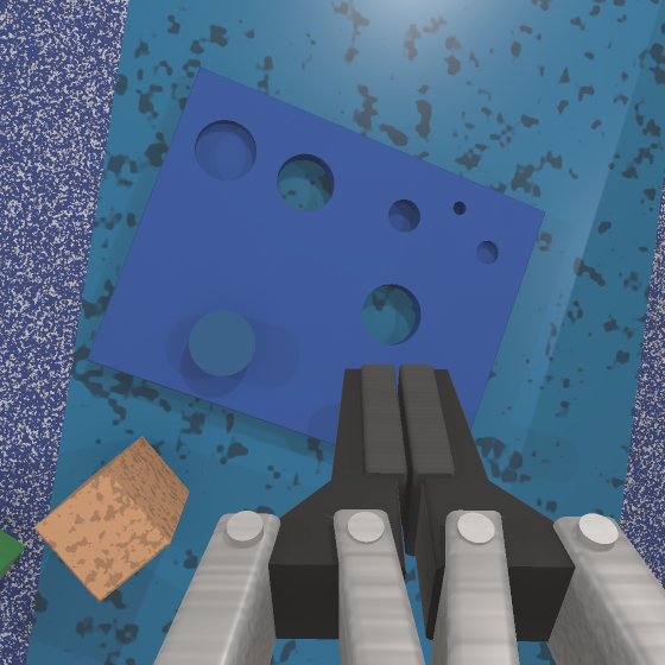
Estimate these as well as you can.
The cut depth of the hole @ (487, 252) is 3 mm.
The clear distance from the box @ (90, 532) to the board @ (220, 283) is 23 mm.
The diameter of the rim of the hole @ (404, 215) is 14 mm.
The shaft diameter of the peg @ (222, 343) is 26 mm.
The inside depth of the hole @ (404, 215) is 6 mm.
